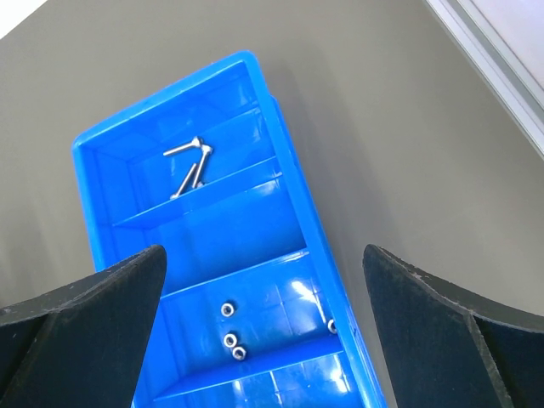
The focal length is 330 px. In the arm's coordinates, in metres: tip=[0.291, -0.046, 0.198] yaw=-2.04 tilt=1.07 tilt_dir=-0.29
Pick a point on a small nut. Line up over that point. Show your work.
Small nut: at (239, 352)
Going straight down, the gripper lands at: (306, 256)
Offset right in the picture ≈ -0.084 m
Offset up in the picture ≈ -0.092 m
Picture right, in the arm's axes = (cos(yaw), sin(yaw)) = (cos(-2.04), sin(-2.04)) = (-0.452, -0.892)
Picture up, in the arm's axes = (-sin(yaw), cos(yaw)) = (0.892, -0.452)
Move = offset right × picture right + offset up × picture up = -0.084 × (-0.452, -0.892) + (-0.092) × (0.892, -0.452) = (-0.044, 0.117) m
New position = tip + move = (0.291, -0.046) + (-0.044, 0.117) = (0.247, 0.071) m
Distance to move = √((-0.044)² + 0.117²) = 0.125 m
Lined up to begin with (within 0.02 m)? 0.125 ≥ 0.02, so no
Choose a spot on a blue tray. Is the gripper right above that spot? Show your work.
Blue tray: at (242, 237)
Going straight down, the gripper lands at: (306, 256)
Offset right in the picture ≈ -0.082 m
Offset up in the picture ≈ 0.021 m
Picture right, in the arm's axes = (cos(yaw), sin(yaw)) = (cos(-2.04), sin(-2.04)) = (-0.452, -0.892)
Picture up, in the arm's axes = (-sin(yaw), cos(yaw)) = (0.892, -0.452)
Move = offset right × picture right + offset up × picture up = -0.082 × (-0.452, -0.892) + 0.021 × (0.892, -0.452) = (0.056, 0.064) m
New position = tip + move = (0.291, -0.046) + (0.056, 0.064) = (0.347, 0.018) m
Distance to move = √(0.056² + 0.064²) = 0.085 m
Lined up (within 0.02 m)? 0.085 ≥ 0.02, so no
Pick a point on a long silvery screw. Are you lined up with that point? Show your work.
Long silvery screw: at (193, 167)
Going straight down, the gripper lands at: (306, 256)
Offset right in the picture ≈ -0.138 m
Offset up in the picture ≈ 0.097 m
Picture right, in the arm's axes = (cos(yaw), sin(yaw)) = (cos(-2.04), sin(-2.04)) = (-0.452, -0.892)
Picture up, in the arm's axes = (-sin(yaw), cos(yaw)) = (0.892, -0.452)
Move = offset right × picture right + offset up × picture up = -0.138 × (-0.452, -0.892) + 0.097 × (0.892, -0.452) = (0.149, 0.079) m
New position = tip + move = (0.291, -0.046) + (0.149, 0.079) = (0.440, 0.033) m
Distance to move = √(0.149² + 0.079²) = 0.169 m
Lined up (within 0.02 m)? 0.169 ≥ 0.02, so no
